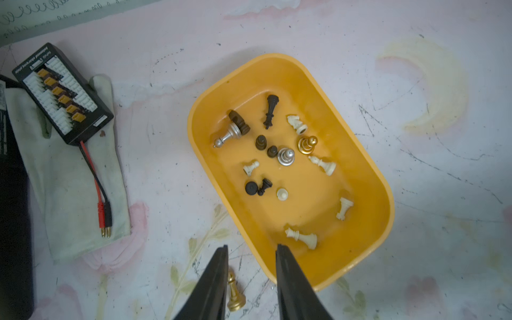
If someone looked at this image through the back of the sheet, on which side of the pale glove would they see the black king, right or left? left
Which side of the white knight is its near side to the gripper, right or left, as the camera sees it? left
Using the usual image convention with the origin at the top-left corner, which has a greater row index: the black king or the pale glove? the pale glove
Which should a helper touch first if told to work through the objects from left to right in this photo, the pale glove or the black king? the pale glove
